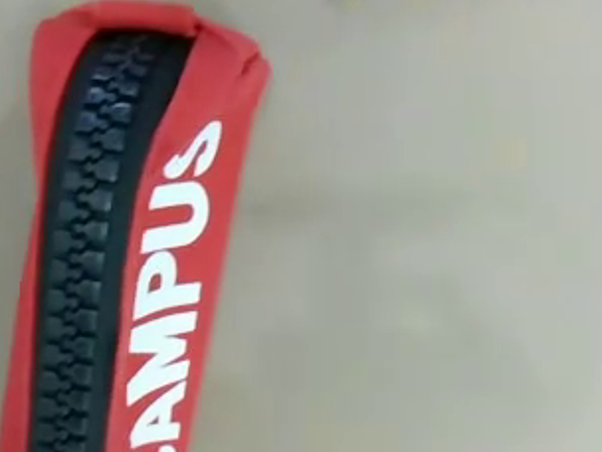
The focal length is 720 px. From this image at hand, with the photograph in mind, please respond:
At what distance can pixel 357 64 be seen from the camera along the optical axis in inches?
11.19

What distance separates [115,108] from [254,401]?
0.162 metres

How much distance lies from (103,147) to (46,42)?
1.79 inches

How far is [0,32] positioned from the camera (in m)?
0.261

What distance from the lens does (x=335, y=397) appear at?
306 millimetres

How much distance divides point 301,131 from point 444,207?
0.223 ft

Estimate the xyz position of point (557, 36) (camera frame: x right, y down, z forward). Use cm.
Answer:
(11.3, -8.3, 29.5)

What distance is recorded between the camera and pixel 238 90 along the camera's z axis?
0.230 metres

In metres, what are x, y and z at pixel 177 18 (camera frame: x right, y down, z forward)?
(-0.035, -0.061, 0.201)

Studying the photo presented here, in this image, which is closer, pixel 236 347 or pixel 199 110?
pixel 199 110

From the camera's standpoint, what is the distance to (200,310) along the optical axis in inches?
10.96

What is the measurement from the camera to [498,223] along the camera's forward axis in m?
0.304

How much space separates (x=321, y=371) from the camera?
11.93 inches

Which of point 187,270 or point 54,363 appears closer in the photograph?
point 54,363

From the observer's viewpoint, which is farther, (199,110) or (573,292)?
(573,292)

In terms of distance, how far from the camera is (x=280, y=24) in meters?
0.278

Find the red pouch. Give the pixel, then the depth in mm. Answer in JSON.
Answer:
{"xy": [121, 288], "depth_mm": 186}
